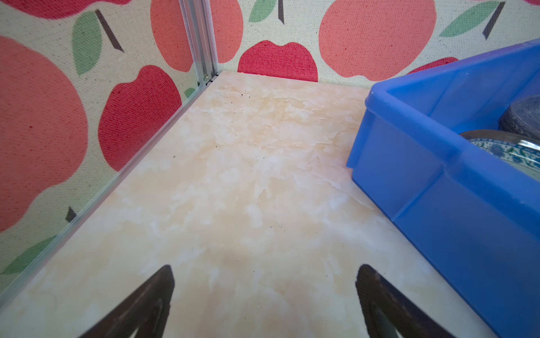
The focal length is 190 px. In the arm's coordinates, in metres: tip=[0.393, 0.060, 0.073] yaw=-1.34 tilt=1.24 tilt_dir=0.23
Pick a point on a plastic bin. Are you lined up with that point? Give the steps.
Plastic bin: at (462, 203)
Spot straight below the gripper: (265, 303)
Gap right in the picture ≈ 0.121 m
Gap up in the picture ≈ 0.033 m
Picture right, in the arm's axes = (cos(yaw), sin(yaw)) = (cos(-1.34), sin(-1.34)) = (0.229, -0.973)
Picture up, in the arm's axes = (-sin(yaw), cos(yaw)) = (0.973, 0.229)
Move = gap right × picture right + gap up × picture up = 0.121 × (0.229, -0.973) + 0.033 × (0.973, 0.229) = (0.060, -0.110) m
Target = tip + move = (0.393, 0.060) + (0.060, -0.110) = (0.453, -0.050) m
Distance to move = √(0.060² + (-0.110)²) = 0.125 m
Lined up (within 0.02 m)? 0.125 ≥ 0.02, so no
